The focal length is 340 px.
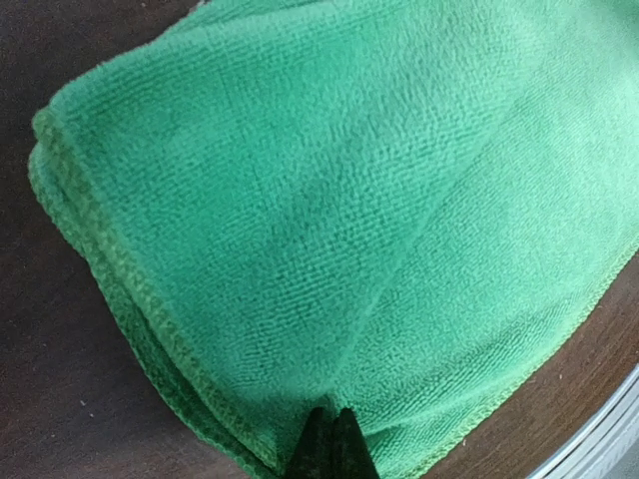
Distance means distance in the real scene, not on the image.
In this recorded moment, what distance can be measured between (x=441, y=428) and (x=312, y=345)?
2.37 inches

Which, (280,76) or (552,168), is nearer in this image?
(280,76)

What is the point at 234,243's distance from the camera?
74mm

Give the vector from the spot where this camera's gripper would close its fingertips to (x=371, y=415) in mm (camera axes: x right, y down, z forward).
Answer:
(12, -2, 0)

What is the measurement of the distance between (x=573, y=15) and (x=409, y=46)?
9.7cm

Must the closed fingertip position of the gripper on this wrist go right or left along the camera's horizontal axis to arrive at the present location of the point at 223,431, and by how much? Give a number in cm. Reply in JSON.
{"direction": "left", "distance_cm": 3.1}

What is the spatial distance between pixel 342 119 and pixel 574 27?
0.381 ft

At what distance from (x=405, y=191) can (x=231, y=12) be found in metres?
0.064

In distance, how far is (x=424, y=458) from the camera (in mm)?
99

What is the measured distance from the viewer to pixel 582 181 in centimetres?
10.1

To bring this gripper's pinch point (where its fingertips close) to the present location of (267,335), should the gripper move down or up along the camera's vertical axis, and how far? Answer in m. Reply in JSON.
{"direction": "up", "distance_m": 0.032}

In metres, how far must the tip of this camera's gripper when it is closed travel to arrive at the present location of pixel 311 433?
0.019

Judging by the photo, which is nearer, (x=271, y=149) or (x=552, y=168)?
(x=271, y=149)

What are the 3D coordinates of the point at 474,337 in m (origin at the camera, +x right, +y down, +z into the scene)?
(0.048, 0.029, 0.099)

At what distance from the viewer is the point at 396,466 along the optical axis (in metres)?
0.095

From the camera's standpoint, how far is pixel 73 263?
0.083 meters

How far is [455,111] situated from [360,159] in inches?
1.19

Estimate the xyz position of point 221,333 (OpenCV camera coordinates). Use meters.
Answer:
(-0.026, 0.020, 0.077)

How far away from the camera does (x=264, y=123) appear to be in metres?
0.069

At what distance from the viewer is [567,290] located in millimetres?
108

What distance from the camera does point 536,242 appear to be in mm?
100

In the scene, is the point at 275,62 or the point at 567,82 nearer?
the point at 275,62

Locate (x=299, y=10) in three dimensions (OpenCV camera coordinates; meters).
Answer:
(-0.006, -0.054, 0.062)

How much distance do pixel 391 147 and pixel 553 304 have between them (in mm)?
89

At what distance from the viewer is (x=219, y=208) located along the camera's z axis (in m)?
0.070
